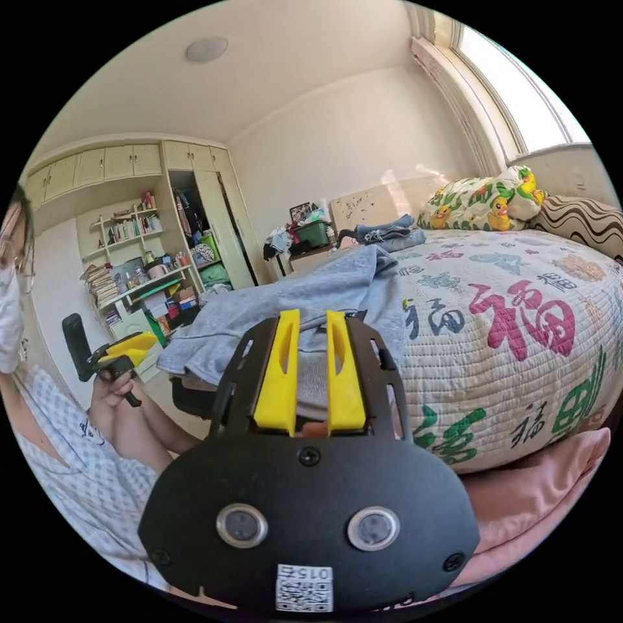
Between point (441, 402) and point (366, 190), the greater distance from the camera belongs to point (366, 190).
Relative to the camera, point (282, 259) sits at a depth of 2.38 meters.
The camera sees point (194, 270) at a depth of 2.05 meters.
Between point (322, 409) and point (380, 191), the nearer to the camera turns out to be point (322, 409).
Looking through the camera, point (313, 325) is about 0.25 meters away.
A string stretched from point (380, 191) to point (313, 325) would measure 2.50 meters.
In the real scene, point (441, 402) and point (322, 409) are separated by 0.13 meters, point to point.
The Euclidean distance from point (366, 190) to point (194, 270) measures 2.49 meters.
